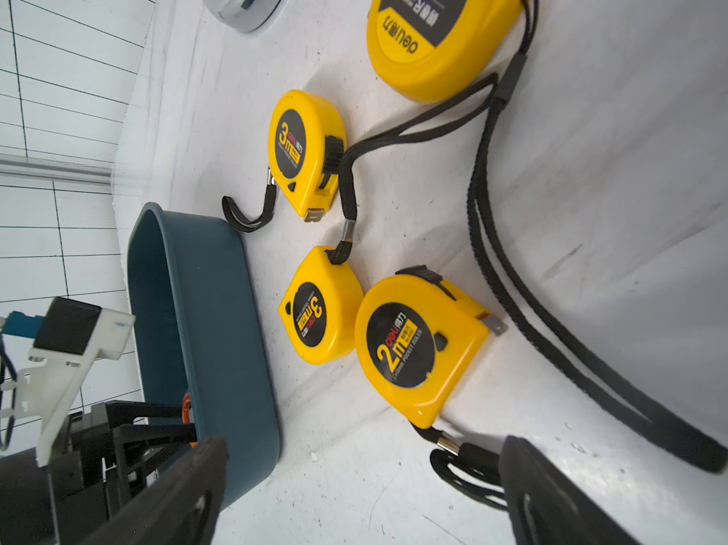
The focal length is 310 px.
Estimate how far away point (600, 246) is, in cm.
10.5
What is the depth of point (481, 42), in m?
0.108
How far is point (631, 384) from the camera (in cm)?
10.2
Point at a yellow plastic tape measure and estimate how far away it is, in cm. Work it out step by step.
Pixel: (432, 41)
Edge pixels: (368, 51), (494, 51)
Size in the image = 494 - 368 = 126 px
Actual size: about 5.0 cm
Depth = focal length * actual size / size in the image = 310 * 5.0 / 126 = 12.3 cm
